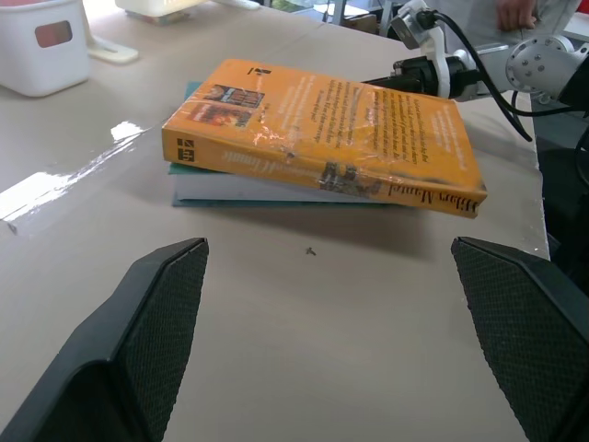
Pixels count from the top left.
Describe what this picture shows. An orange book lies on top of a teal-edged book on a pale, shiny table, with dark gripper fingers in the foreground, a white basket at the upper left and part of another robot arm at the upper right.
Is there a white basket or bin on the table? Yes, at the upper left.
Depth of the spot at pixel (302,251) from the viewer? Answer in cm. 24.3 centimetres
Say whether the spot at pixel (241,63) sits closer to the lens than the spot at pixel (565,317) does. no
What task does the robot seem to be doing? Picking up or stacking books.
Can you tell me whether the spot at pixel (185,245) or the thinner teal book seen at (276,189) is closer to the camera? the spot at pixel (185,245)
